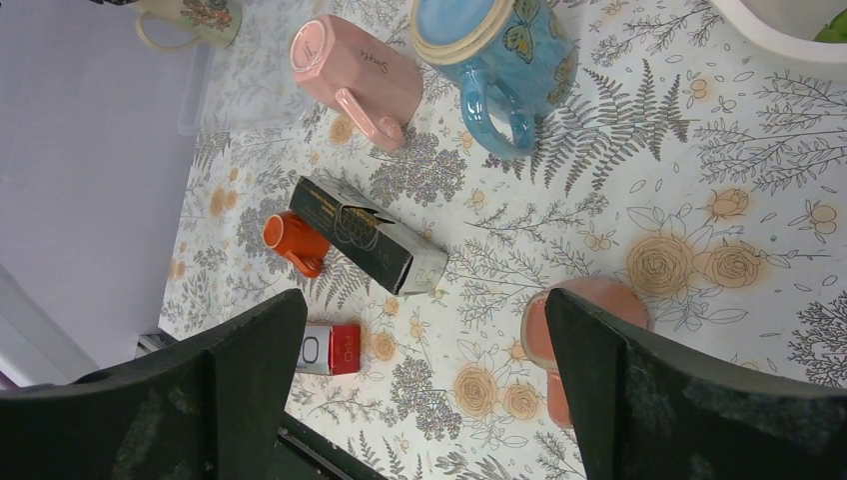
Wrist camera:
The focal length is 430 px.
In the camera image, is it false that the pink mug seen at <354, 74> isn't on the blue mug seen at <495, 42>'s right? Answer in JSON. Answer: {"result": "no"}
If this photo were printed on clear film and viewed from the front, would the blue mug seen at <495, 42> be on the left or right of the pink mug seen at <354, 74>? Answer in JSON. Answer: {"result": "right"}
